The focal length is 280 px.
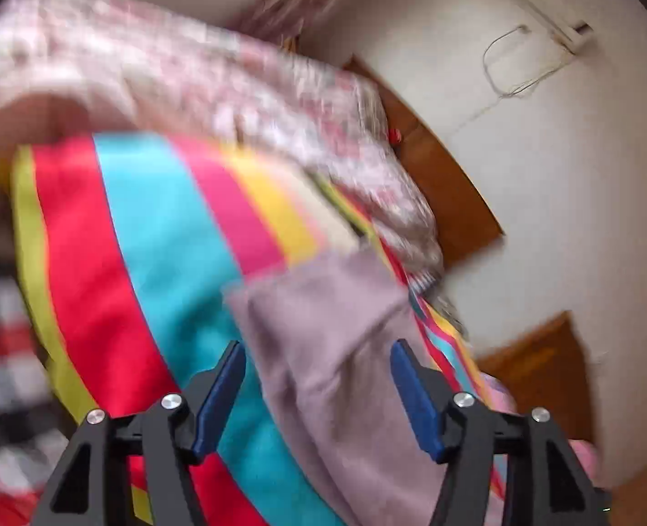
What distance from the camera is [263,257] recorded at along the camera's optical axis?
17.5cm

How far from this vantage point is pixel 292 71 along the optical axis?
1.055 meters

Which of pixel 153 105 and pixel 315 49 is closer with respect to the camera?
pixel 153 105

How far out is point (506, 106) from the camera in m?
1.152

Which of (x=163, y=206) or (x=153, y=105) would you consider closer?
(x=163, y=206)

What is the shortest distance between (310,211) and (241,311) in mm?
134

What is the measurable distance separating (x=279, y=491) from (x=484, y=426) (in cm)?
11.2

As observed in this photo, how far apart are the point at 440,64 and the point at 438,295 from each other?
1355 millimetres

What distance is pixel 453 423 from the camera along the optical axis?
0.067m

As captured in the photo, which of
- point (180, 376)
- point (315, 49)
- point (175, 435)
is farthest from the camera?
point (315, 49)

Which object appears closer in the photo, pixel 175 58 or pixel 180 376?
pixel 180 376

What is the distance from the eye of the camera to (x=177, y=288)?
0.430 feet

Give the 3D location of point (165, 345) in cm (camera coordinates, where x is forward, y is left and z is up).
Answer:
(11.7, 7.6, -3.9)

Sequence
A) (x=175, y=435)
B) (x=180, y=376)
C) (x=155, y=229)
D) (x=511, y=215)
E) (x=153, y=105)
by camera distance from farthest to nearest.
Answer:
1. (x=511, y=215)
2. (x=153, y=105)
3. (x=155, y=229)
4. (x=180, y=376)
5. (x=175, y=435)

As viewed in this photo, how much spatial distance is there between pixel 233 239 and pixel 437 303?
1.269 metres

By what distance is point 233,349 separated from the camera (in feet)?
0.351

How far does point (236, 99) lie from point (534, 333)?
5.772 ft

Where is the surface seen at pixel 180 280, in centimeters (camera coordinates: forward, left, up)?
(13.4, 7.4, -0.9)

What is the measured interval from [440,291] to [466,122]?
0.971 m

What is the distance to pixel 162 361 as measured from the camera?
0.374 feet

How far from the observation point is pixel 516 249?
1.284 metres

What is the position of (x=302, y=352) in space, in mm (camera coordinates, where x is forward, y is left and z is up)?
(147, 11, -48)

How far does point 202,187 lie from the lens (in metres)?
0.173
